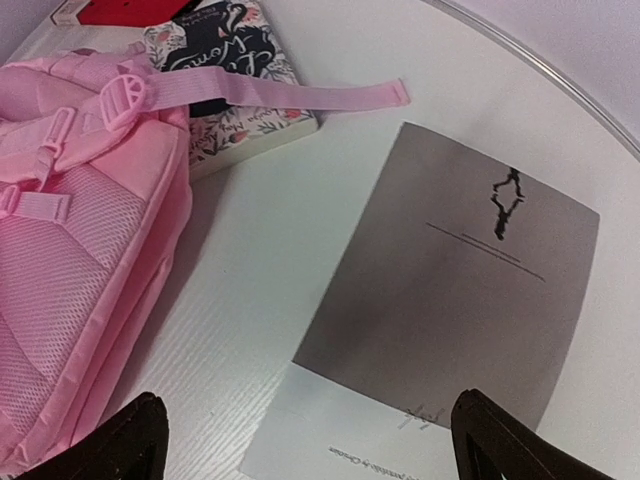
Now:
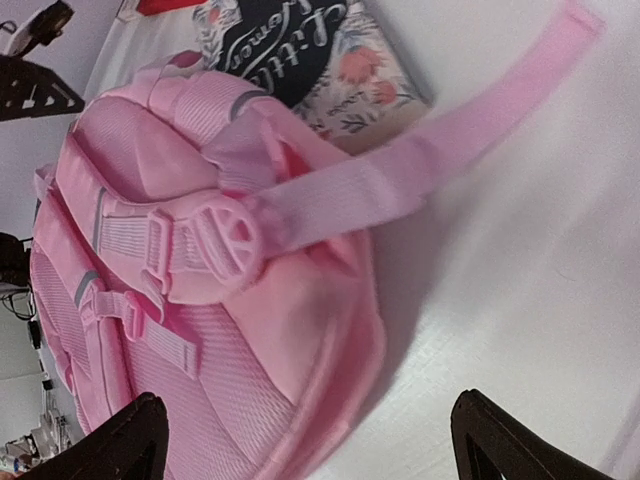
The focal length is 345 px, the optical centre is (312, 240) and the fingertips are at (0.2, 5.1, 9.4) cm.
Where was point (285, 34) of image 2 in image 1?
[222, 63]
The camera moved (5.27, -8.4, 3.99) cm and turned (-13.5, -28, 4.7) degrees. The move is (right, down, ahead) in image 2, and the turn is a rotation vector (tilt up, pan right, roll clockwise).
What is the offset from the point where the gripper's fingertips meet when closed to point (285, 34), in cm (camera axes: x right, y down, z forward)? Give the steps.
In image 1: (222, 63)
Lens distortion: too large to triangulate
Depth ≈ 20.9 cm
Right of the camera ≈ -1.9 cm
Down from the camera ≈ -14.3 cm
From the fingertips = (right, down, depth) - fingertips = (-1.9, -14.3, 20.9) - (0.2, 5.1, 9.4) = (-2.1, -19.4, 11.5) cm
Between the fingers? no
